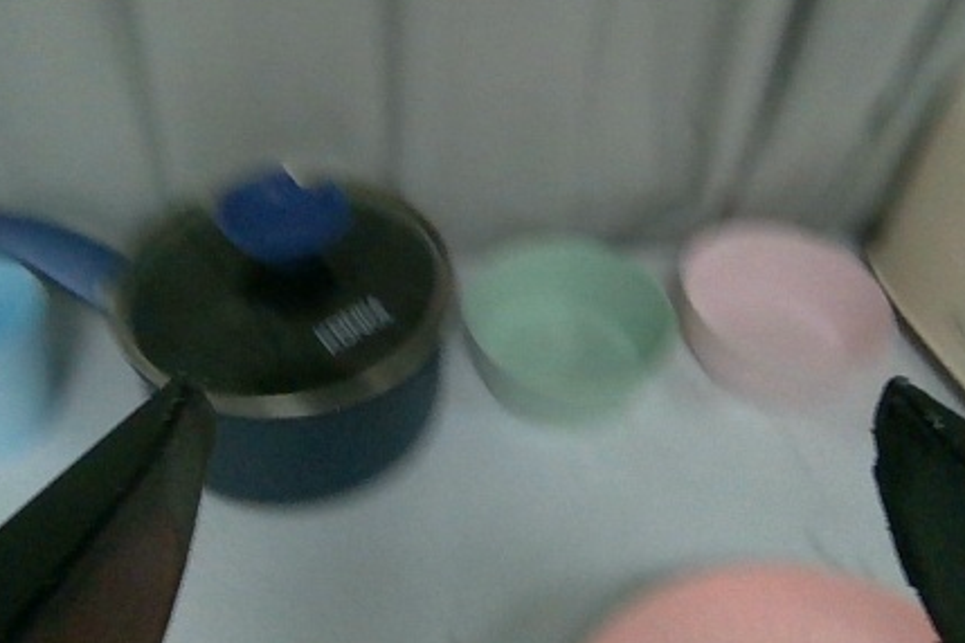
Please state the horizontal and vertical adjustment that aligns the gripper's axis with the pink plate @ (747,641).
A: 12.0 centimetres to the left, then 27.9 centimetres up
B: 12.0 centimetres to the left, then 27.9 centimetres down
C: 12.0 centimetres to the right, then 27.9 centimetres down
D: 12.0 centimetres to the right, then 27.9 centimetres up
Answer:
C: 12.0 centimetres to the right, then 27.9 centimetres down
Along the tool's pointing axis, how far past the tip is the pink plate @ (747,641)?
A: 49.9 centimetres
B: 15.2 centimetres
C: 22.6 centimetres
D: 33.6 centimetres
Answer:
B: 15.2 centimetres
